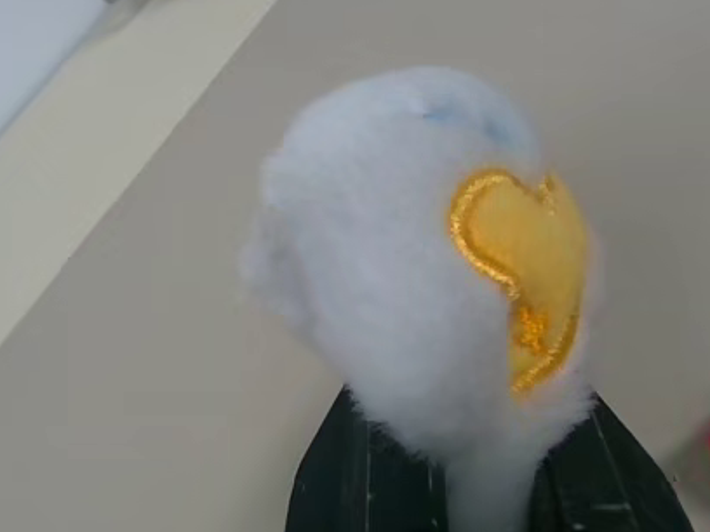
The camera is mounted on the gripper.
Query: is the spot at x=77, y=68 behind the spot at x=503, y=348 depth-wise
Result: yes
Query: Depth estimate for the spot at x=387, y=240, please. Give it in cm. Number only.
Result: 6.5
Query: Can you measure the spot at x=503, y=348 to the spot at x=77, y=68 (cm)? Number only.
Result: 62.1
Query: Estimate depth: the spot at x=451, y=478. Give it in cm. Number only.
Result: 6.5
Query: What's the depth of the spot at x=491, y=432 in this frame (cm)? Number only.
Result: 6.5
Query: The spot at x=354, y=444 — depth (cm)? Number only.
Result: 6.5
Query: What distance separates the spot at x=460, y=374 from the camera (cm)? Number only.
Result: 6.3
